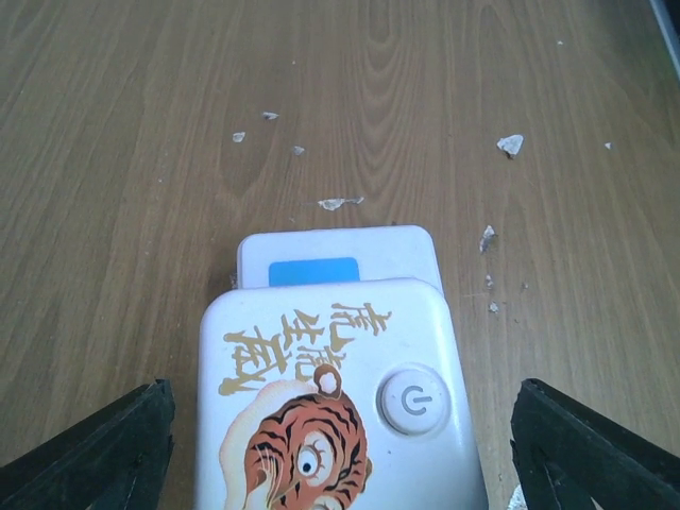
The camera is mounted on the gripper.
1. how far the round power button @ <413, 402> from the spot at pixel <415, 481>
14 mm
2. Is the plug @ <335, 404> in excess of 100 mm from the lens? Reply YES or NO.
NO
3. closer one? the spot at pixel <100, 134> / the round power button @ <413, 402>
The round power button @ <413, 402>
4. Less than 100 mm from the camera: is that where the spot at pixel <313, 19> is? Reply YES or NO.
NO
5. Roughly how far is the spot at pixel <313, 19> from the plug @ <335, 404> in the actual scene?
251 mm
